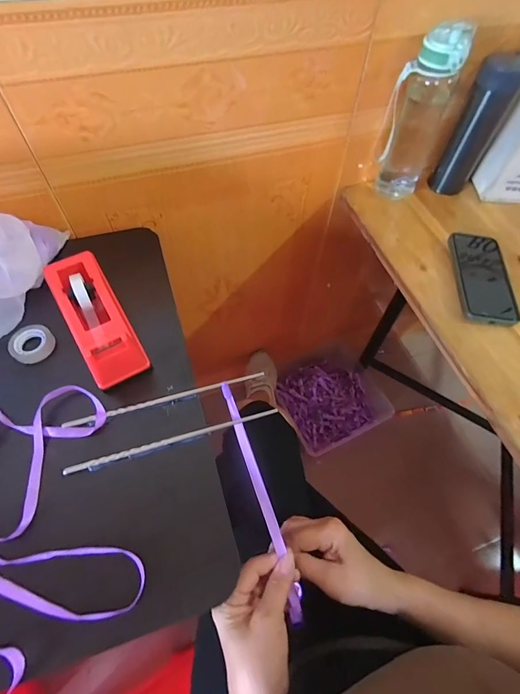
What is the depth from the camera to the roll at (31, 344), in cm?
42.3
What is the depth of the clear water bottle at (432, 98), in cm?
53.9
